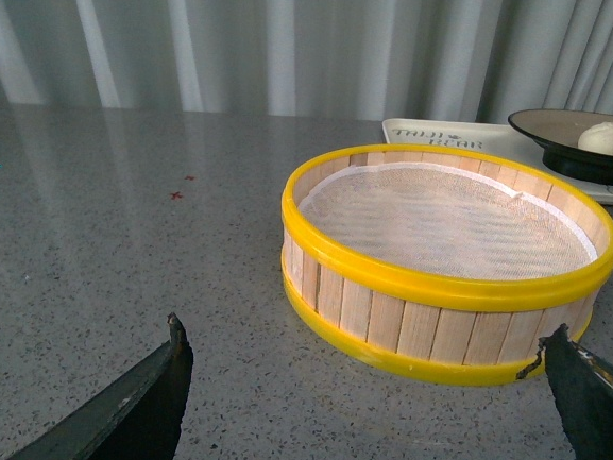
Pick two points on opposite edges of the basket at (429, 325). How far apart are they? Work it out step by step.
Physical size ≈ 18.3 cm
Edge pixels: (283, 232), (595, 297)
Size in pixels = √((595 - 283)² + (297 - 232)²) = 319 px
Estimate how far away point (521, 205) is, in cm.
35.4
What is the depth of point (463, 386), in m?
0.233
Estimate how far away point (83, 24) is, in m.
0.642
